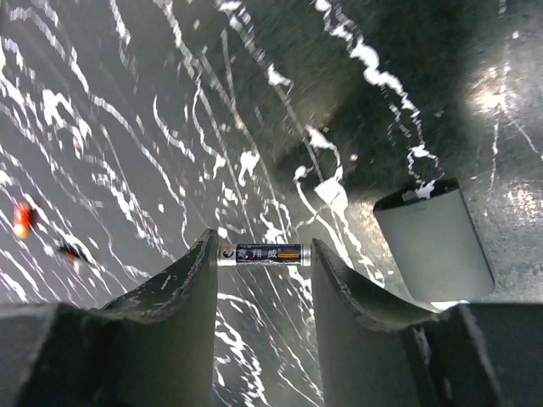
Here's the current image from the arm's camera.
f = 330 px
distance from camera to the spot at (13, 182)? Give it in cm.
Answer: 29.3
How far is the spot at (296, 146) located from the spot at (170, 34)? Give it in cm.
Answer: 8.3
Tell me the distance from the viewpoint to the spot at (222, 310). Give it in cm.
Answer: 7.2
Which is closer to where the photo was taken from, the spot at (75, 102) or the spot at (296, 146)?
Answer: spot at (296, 146)
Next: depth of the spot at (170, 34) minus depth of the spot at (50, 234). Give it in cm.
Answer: -14.6
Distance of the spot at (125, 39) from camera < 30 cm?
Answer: Yep
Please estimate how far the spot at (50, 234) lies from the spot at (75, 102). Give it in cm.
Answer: 15.7
